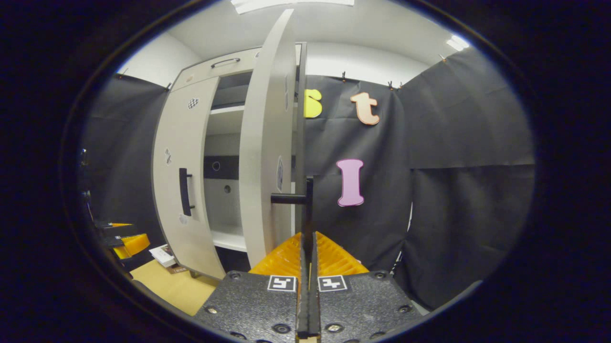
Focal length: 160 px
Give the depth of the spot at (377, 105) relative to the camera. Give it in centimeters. About 89.4 centimeters.
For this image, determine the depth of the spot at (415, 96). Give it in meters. About 0.720 meters.
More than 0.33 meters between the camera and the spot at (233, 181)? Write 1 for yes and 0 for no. 1
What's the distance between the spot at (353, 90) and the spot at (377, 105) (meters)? About 0.208 meters.
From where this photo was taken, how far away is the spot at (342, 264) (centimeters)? About 8.1 centimeters.
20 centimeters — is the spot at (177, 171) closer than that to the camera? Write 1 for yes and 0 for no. 0
